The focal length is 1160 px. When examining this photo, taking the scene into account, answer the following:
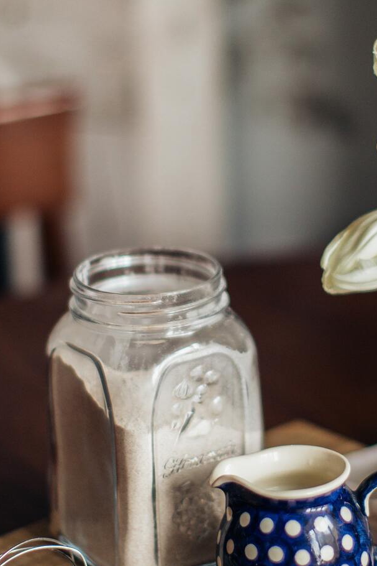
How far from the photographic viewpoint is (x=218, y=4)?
2.55 meters

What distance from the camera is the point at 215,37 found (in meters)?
2.55

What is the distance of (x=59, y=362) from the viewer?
726 millimetres

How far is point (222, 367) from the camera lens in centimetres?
71

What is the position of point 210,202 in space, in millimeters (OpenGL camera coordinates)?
(47, 172, -2512)

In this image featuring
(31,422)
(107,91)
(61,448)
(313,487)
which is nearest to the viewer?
(313,487)

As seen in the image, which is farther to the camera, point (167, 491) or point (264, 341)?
point (264, 341)

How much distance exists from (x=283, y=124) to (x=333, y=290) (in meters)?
2.06

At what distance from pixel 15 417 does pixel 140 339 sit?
13.8 inches

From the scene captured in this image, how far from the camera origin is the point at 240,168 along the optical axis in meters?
2.68

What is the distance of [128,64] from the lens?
231cm

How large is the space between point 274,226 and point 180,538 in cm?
206

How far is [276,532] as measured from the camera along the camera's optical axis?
2.01 ft

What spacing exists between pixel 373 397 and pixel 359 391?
0.06 feet

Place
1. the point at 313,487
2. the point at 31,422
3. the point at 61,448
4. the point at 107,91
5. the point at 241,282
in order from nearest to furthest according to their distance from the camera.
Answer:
the point at 313,487, the point at 61,448, the point at 31,422, the point at 241,282, the point at 107,91

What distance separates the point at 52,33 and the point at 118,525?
1.76m

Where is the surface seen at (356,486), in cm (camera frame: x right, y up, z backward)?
(12, -14, -79)

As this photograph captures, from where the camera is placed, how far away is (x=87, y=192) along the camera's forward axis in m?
2.46

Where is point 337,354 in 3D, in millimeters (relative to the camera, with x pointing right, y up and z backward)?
(141, -68, -1099)

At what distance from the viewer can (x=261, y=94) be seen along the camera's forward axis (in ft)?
8.64

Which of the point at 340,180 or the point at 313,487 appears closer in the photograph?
the point at 313,487

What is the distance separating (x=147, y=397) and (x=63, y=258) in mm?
1093
